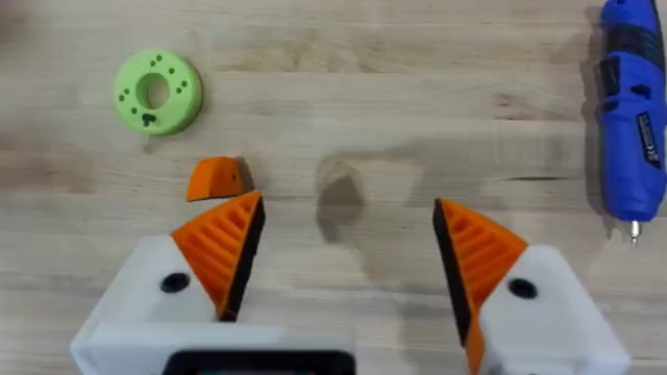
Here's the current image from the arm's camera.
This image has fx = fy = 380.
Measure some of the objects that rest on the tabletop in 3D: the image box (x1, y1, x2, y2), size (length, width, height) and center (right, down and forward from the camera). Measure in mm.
1. orange plastic part: [187, 157, 246, 201], [38, 27, 85], [-109, -9, 365] mm
2. green plastic ring: [114, 49, 202, 134], [91, 85, 25], [-181, -98, 400] mm

